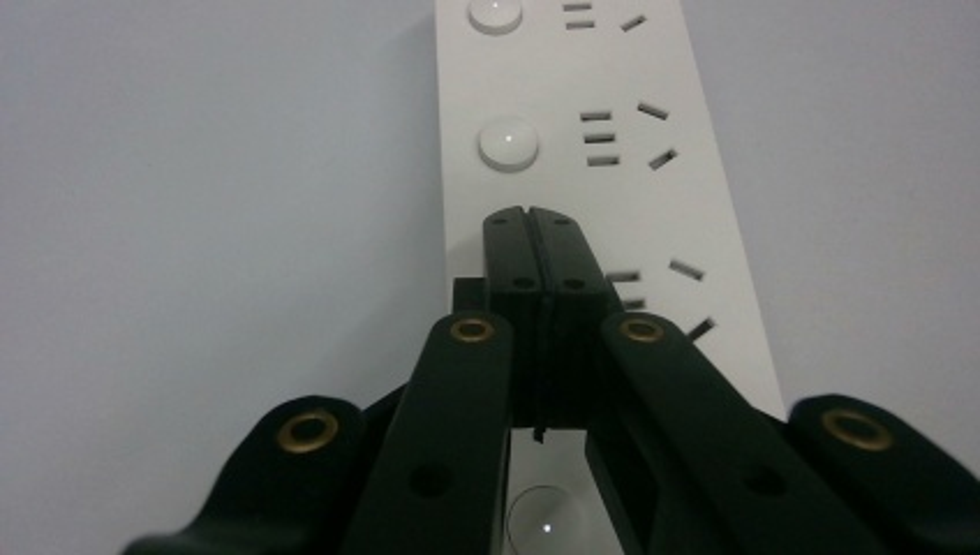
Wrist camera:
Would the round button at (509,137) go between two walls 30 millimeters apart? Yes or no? yes
